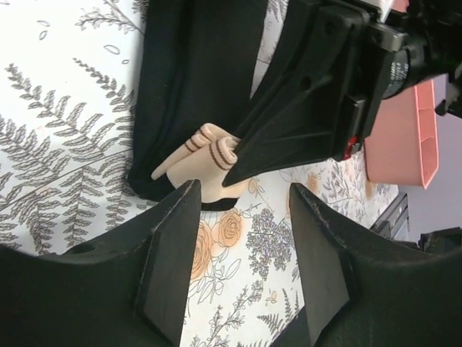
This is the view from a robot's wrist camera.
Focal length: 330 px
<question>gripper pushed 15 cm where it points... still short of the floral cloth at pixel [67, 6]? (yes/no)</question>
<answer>no</answer>
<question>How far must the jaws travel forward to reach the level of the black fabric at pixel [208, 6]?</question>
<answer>13.5 cm</answer>
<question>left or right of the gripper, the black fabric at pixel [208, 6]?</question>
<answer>left</answer>
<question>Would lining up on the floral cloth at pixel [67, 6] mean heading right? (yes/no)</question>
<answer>no</answer>
